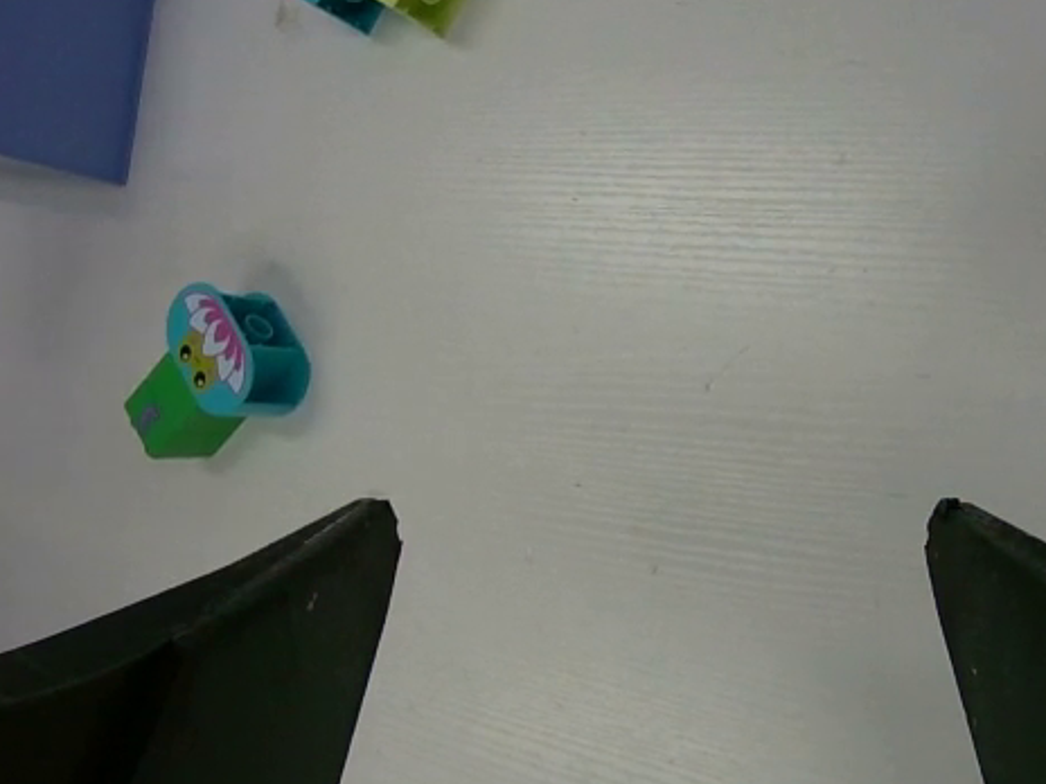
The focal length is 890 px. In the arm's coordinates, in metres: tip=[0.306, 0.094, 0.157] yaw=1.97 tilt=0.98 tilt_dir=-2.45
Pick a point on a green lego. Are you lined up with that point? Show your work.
Green lego: pixel (176, 431)
Where the gripper would land if lowered straight down: (856, 484)
Error right in the picture ≈ -0.286 m
Error up in the picture ≈ 0.022 m
Picture right, in the arm's axes = (cos(yaw), sin(yaw)) = (cos(1.97), sin(1.97)) = (-0.389, 0.921)
Picture up, in the arm's axes = (-sin(yaw), cos(yaw)) = (-0.921, -0.389)
Move = error right × picture right + error up × picture up = -0.286 × (-0.389, 0.921) + 0.022 × (-0.921, -0.389) = (0.091, -0.272) m
Target = tip + move = (0.306, 0.094) + (0.091, -0.272) = (0.397, -0.178) m
Distance to move = √(0.091² + (-0.272)²) = 0.287 m
Lined up (within 0.02 m)? 0.287 ≥ 0.02, so no
